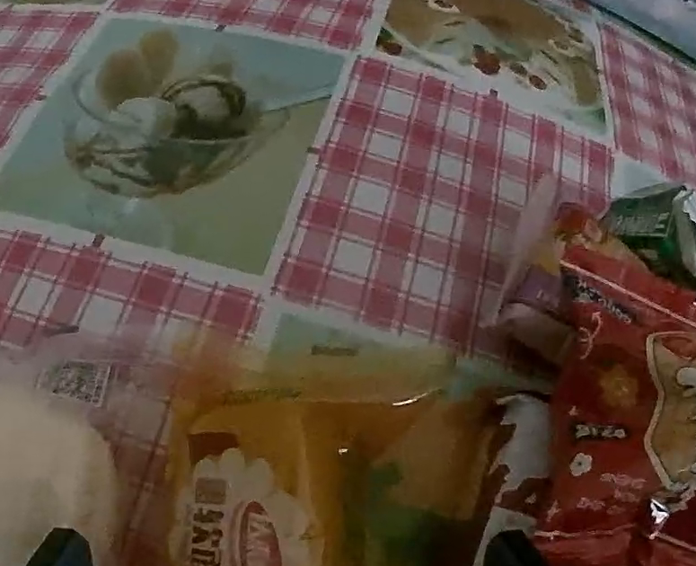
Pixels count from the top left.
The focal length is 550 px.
The estimated depth of the yellow packet at (251, 552) from the camera is 9.2 centimeters.
From the look of it, the pale round bun at (13, 481) is 10.0 centimeters from the camera.
The z-distance from the camera to the spot at (208, 256) is 17.4 centimeters.
Relative to the camera, the spot at (163, 48) sits at a depth of 21.7 centimeters.
The scene depth at the spot at (666, 80) is 27.4 centimeters.
From the look of it, the spot at (70, 66) is 20.8 centimeters from the camera.
The distance between the lens and the spot at (421, 406) is 16.1 centimeters.
The distance from the camera to the spot at (430, 479) is 15.2 centimeters.
